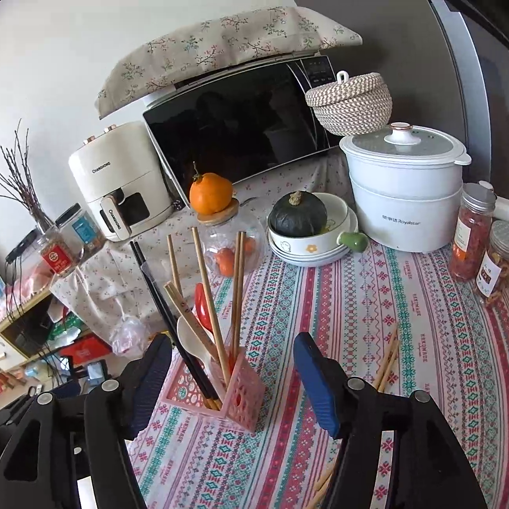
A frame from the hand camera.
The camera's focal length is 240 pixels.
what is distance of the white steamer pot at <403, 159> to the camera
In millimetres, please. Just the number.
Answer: 233
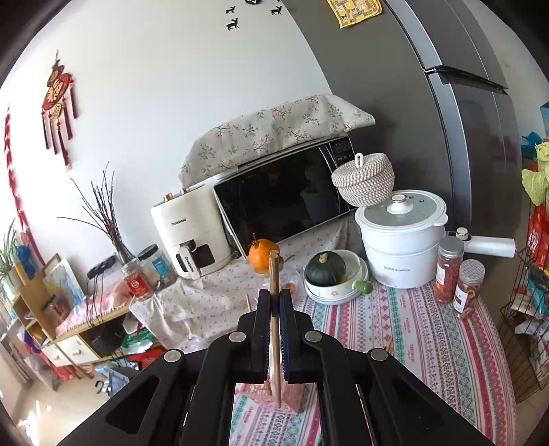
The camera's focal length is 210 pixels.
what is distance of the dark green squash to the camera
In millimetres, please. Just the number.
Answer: 489
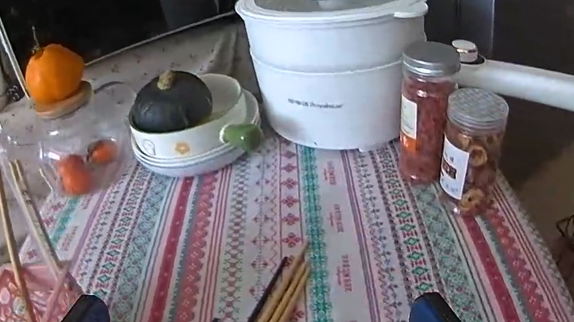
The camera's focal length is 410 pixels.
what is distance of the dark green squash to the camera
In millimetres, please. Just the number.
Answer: 464
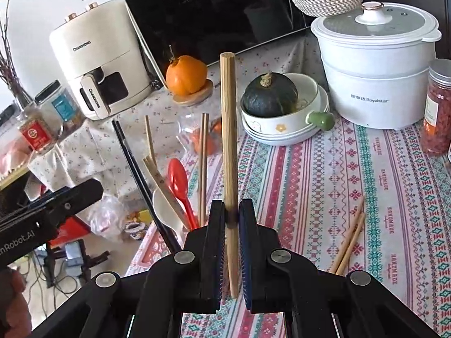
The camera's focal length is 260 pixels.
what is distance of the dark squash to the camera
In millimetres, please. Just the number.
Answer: 428
